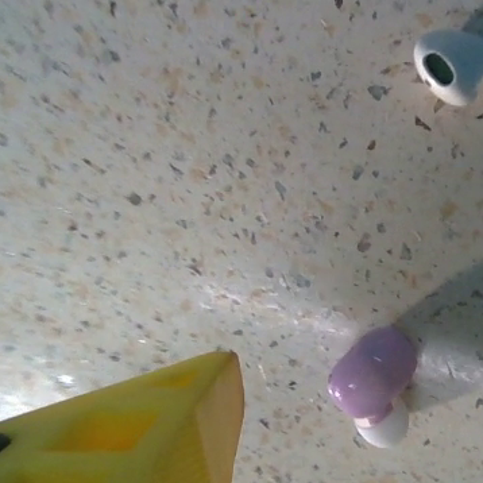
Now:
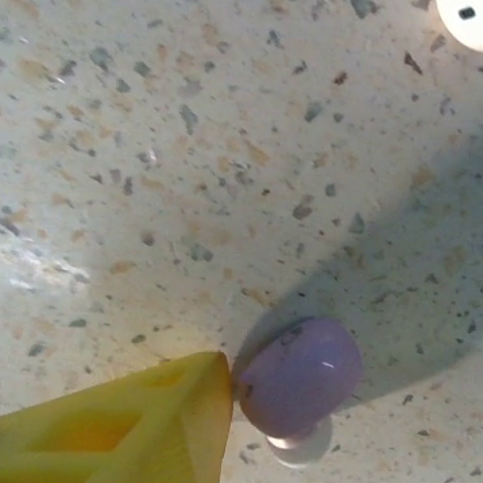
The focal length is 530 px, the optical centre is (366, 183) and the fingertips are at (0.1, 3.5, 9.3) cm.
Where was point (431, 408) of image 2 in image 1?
out of view
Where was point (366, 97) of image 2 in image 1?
[393, 155]
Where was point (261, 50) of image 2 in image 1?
[316, 136]
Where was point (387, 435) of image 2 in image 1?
[469, 434]
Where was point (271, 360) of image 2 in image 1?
[350, 359]
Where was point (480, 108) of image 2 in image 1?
out of view
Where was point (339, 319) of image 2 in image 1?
[406, 329]
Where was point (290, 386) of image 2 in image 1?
[363, 379]
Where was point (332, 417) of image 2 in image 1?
[417, 414]
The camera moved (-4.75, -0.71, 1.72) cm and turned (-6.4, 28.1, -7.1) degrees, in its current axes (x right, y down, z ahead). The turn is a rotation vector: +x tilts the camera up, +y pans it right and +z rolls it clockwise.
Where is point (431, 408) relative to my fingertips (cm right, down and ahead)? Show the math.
Same point in image 1: out of view, so can't triangulate
Depth ≈ 10.4 cm
Right of the camera = (x - centre x) · depth / focal length = (431 - 366) · 10.4 / 530 = 1.3 cm
Down from the camera = (y - centre y) · depth / focal length = (408 - 183) · 10.4 / 530 = 4.4 cm
From the fingertips = (right, down, depth) - fingertips = (1.3, 4.4, 10.4) - (0.1, 3.5, 9.3) = (1.2, 0.9, 1.1) cm
Is that point where the fingertips would close? maybe
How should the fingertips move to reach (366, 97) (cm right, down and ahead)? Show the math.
Same point in image 1: (393, 155)
Lens distortion: small
Corrected for the turn = (393, 155) rotated by (6.4, -28.1, 7.1) degrees = (124, 74)
Shift in x = 124 - 366 = -242 px
Pixels from centre = 124 - 366 = -242 px
Depth = (focal length · move right - pixels from centre · move ahead) / shift = (530 · (-4.75) - (-242) · 1.72) / (-242) = (-2517.5 - (-416.24)) / (-242) = -2101.26 / (-242) = 8.7 cm
Right of the camera = (x - centre x) · depth / focal length = (366 - 366) · 8.7 / 530 = 0.0 cm
Down from the camera = (y - centre y) · depth / focal length = (97 - 183) · 8.7 / 530 = -1.4 cm
From the fingertips = (right, down, depth) - fingertips = (0.0, -1.4, 8.7) - (0.1, 3.5, 9.3) = (-0.1, -4.9, -0.6) cm
Is that point where the fingertips would close? no
